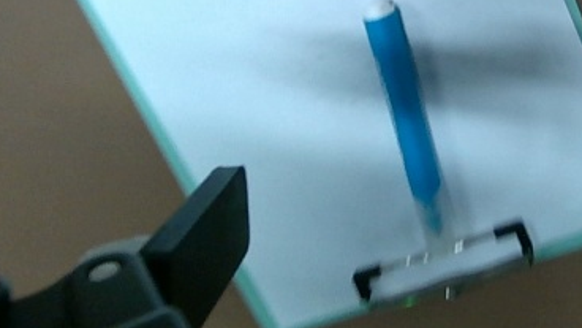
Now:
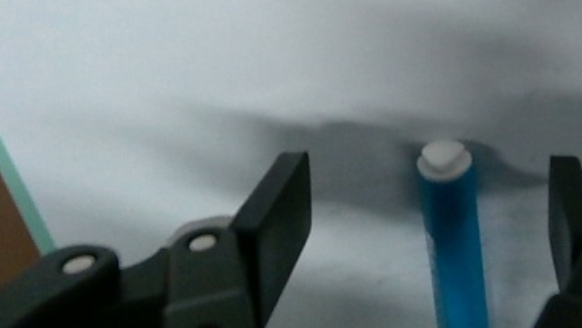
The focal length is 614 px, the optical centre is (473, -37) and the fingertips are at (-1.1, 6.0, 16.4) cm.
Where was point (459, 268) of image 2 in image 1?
[402, 94]
